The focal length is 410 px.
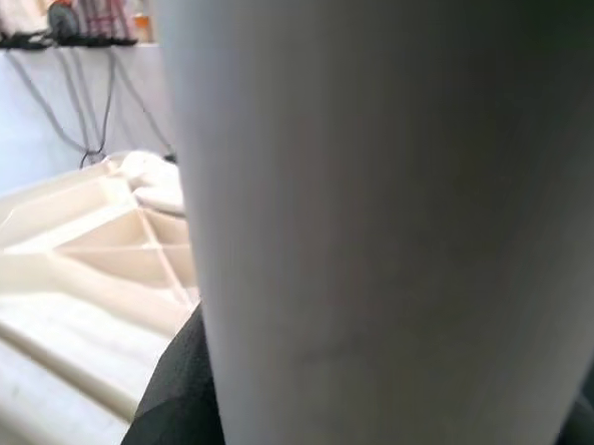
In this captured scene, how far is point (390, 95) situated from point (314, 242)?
0.063ft

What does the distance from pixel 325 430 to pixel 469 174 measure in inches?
1.66

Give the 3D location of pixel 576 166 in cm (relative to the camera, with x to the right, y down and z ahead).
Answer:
(3.2, -0.6, 4.5)

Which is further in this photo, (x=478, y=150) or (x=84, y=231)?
(x=84, y=231)

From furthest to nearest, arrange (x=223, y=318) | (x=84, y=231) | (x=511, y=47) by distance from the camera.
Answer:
(x=84, y=231) > (x=223, y=318) > (x=511, y=47)

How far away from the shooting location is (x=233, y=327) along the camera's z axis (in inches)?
2.40

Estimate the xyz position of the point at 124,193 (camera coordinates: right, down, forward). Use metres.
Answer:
(-0.183, -0.031, 0.436)

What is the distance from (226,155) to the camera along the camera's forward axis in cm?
5.1

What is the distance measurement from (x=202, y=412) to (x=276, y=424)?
1.2 cm

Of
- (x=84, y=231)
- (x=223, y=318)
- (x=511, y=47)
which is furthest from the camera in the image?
(x=84, y=231)

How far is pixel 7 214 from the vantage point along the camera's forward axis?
383 millimetres

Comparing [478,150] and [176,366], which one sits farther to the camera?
[176,366]

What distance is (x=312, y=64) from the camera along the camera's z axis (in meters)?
0.044

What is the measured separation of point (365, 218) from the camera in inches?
1.90

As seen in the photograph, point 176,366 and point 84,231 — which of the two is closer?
point 176,366

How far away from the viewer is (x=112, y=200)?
420 millimetres

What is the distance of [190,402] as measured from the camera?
0.214 ft

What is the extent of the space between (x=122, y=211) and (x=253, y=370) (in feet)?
1.166

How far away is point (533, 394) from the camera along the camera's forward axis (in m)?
0.059

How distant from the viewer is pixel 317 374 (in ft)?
0.189

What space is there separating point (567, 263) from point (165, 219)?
349 millimetres

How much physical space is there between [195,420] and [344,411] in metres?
0.024

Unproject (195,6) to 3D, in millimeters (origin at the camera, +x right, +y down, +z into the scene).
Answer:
(-11, -24, 46)
